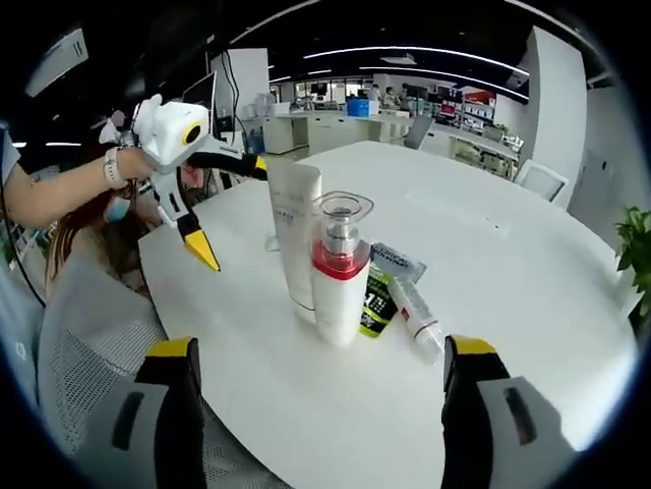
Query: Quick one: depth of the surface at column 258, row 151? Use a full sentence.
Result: In camera coordinates, the surface at column 258, row 151 has a depth of 11.7 feet.
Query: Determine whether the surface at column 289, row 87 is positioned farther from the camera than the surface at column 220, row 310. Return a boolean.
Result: true
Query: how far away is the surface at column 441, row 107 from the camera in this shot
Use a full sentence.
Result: Along the camera's viewing axis, the surface at column 441, row 107 is 11.2 feet out.
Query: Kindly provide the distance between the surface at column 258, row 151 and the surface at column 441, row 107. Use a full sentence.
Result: Measured point to point, the surface at column 258, row 151 and the surface at column 441, row 107 are 12.9 feet apart.
